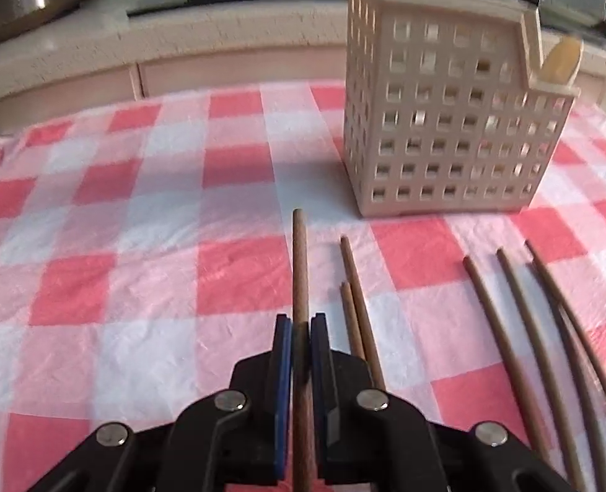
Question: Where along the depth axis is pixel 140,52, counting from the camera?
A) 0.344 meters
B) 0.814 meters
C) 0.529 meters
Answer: A) 0.344 meters

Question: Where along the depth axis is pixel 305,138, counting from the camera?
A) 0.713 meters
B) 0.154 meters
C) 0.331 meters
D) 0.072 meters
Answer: C) 0.331 meters

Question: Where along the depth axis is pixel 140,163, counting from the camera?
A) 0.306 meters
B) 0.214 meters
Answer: A) 0.306 meters

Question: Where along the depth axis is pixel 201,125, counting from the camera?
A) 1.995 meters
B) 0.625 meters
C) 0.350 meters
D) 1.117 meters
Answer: C) 0.350 meters

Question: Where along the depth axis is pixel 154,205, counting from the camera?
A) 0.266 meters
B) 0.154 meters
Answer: A) 0.266 meters

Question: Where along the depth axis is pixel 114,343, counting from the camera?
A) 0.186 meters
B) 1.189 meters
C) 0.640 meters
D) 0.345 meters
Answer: A) 0.186 meters

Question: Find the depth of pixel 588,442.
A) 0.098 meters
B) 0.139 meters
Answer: B) 0.139 meters

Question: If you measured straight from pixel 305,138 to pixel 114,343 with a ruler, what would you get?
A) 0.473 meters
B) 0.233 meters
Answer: B) 0.233 meters

